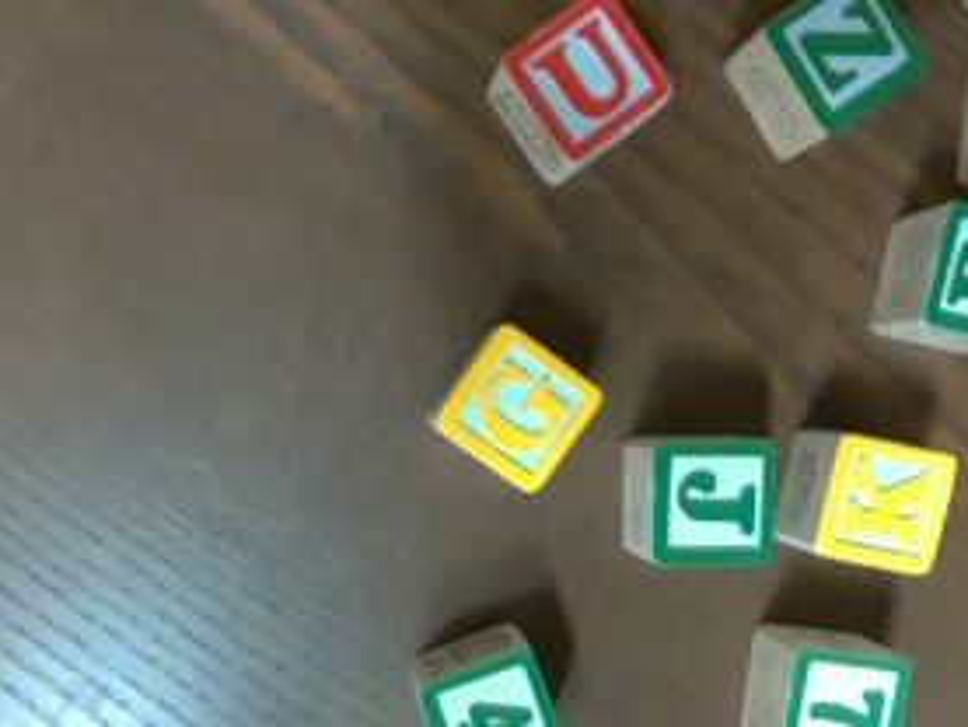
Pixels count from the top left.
Measure the red-faced block @ (578, 85) to the yellow block @ (515, 410), straight line. Report lengths in centimetres. Don't use digits. Eight centimetres.
the red-faced block @ (578, 85), width
Report lengths in centimetres. Don't use digits. Four centimetres.
Give your best guess for how wide the yellow block @ (515, 410) is. Report lengths in centimetres. Don't use digits. Three centimetres.
